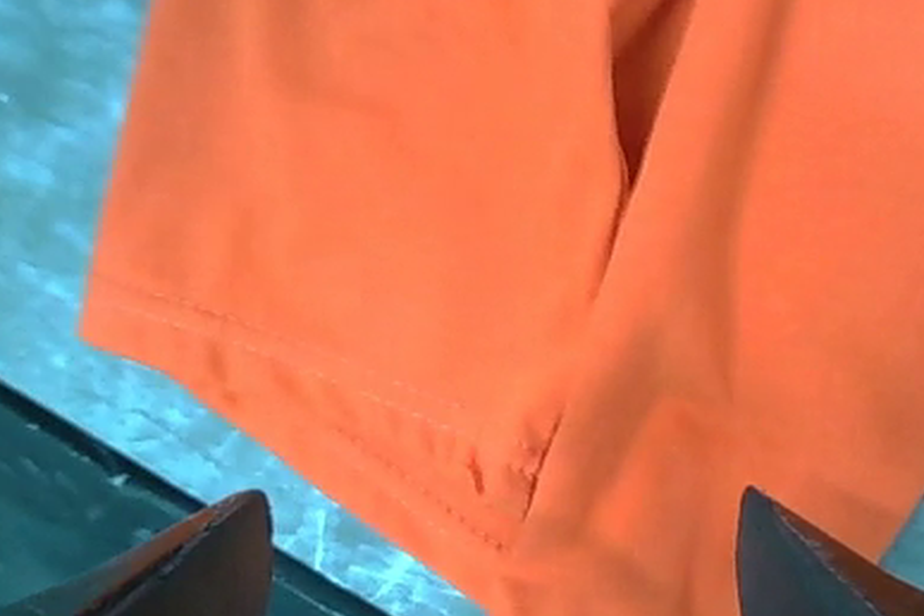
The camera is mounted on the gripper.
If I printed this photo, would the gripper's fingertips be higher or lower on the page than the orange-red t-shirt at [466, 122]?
In the photo, the gripper's fingertips appear lower than the orange-red t-shirt at [466, 122].
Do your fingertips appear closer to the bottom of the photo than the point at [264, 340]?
Yes.
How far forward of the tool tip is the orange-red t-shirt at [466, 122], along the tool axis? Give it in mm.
About 103 mm, forward only.
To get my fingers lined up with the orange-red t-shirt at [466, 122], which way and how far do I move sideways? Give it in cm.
Just about 1.0 cm left.
